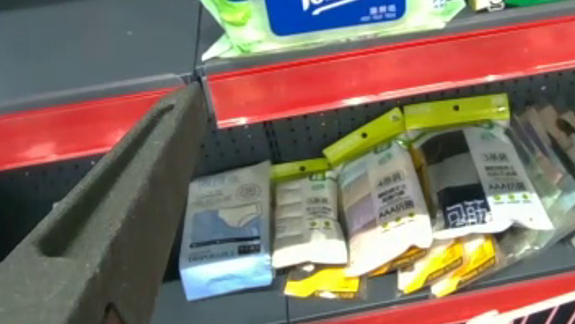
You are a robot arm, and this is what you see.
How far is the spot at 404,61 away from the spot at 378,259 in cm?
The direct distance between the spot at 404,61 and the spot at 378,259 works out to 36.6 centimetres.

What is the direct line distance between the spot at 222,302 and the spot at 323,228 in cm?
The spot at 222,302 and the spot at 323,228 are 16.4 centimetres apart.

In this picture, how far from the camera is the spot at 404,61 in cm?
Seen from the camera, the spot at 404,61 lies at a depth of 37.6 centimetres.

